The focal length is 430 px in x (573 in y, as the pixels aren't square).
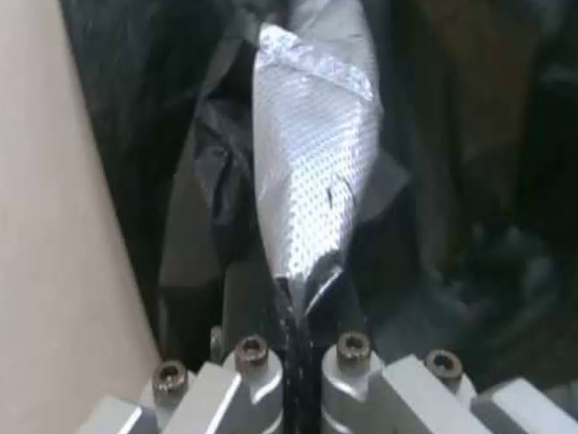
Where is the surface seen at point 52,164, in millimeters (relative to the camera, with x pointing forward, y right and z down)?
(262, -154, -25)

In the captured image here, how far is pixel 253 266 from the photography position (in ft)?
0.407

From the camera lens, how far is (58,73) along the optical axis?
25.2 centimetres

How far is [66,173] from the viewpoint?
10.55 inches

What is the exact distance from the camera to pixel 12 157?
249 millimetres

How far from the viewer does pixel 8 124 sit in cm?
24.6

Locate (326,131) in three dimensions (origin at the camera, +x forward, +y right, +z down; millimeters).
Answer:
(133, 11, -20)

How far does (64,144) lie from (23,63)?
44 millimetres

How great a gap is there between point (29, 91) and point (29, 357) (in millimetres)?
124

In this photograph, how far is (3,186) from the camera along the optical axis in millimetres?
248

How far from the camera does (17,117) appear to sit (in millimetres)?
248

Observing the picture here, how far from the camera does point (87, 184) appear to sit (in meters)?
0.280

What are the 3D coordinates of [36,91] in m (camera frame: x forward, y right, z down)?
(0.249, -0.157, -0.058)

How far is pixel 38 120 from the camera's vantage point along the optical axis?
0.253 metres
